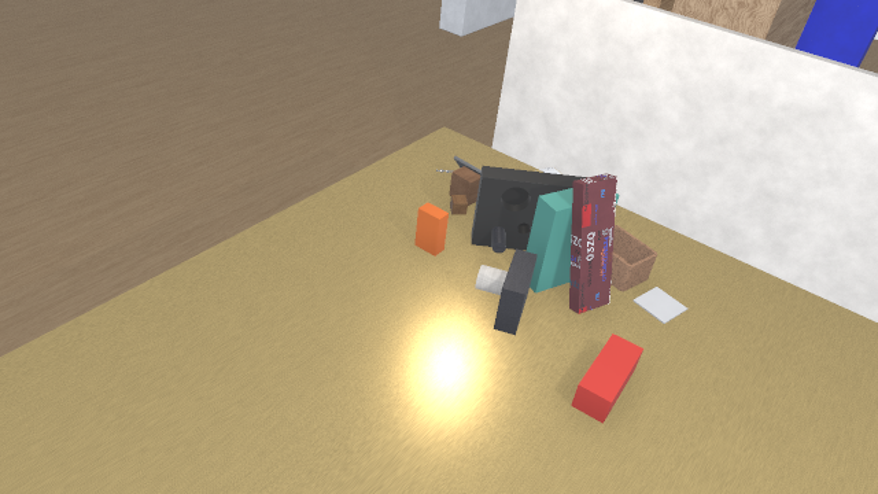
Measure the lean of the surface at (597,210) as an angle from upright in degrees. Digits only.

17

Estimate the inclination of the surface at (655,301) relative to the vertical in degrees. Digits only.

90

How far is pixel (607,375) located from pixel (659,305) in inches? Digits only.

9

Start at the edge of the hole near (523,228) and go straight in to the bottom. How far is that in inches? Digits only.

1

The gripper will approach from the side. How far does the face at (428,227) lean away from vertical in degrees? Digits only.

0

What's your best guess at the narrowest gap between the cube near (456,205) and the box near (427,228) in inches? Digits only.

3

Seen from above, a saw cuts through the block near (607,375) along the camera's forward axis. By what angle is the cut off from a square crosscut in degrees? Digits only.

56

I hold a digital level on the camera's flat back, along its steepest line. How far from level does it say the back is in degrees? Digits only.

52

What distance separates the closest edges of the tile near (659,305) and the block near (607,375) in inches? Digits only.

4

